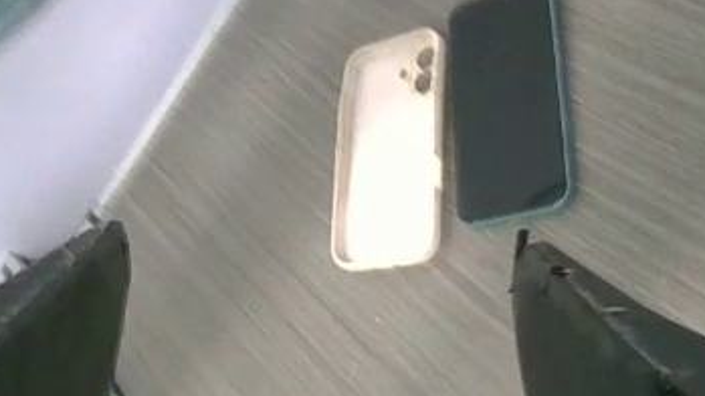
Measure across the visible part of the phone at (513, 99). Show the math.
Actual size ≈ 6.9 cm
Edges: (453, 105), (566, 95)
Size in the image = √((566 - 453)² + (105 - 95)²) = 113 px
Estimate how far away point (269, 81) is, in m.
0.66
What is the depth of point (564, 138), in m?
0.47
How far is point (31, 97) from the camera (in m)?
0.74
